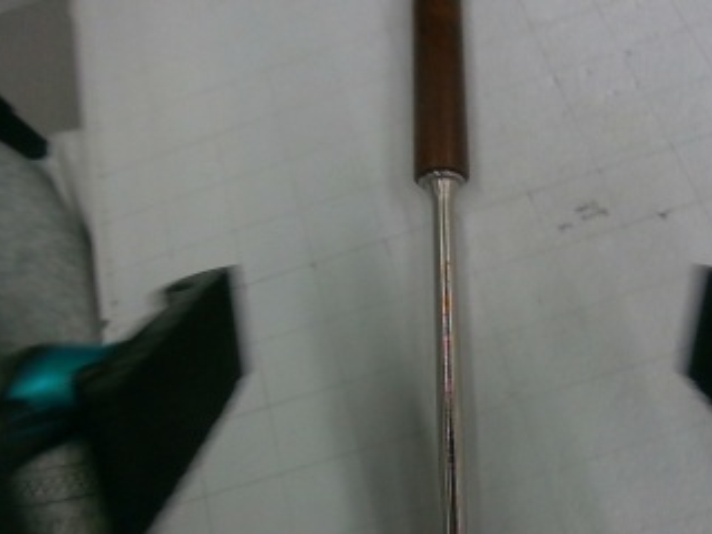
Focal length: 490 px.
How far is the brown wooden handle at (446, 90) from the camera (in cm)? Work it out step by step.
Physical size ~ 1.5 cm
Endpoints: (417, 90), (463, 90)
Size in the image = 463 - 417 = 46 px
Distance from the camera = focal length * physical size / size in the image = 490 * 1.5 / 46 = 16.0 cm
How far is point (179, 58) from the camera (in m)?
0.18
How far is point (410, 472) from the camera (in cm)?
13.3
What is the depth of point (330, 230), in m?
0.16
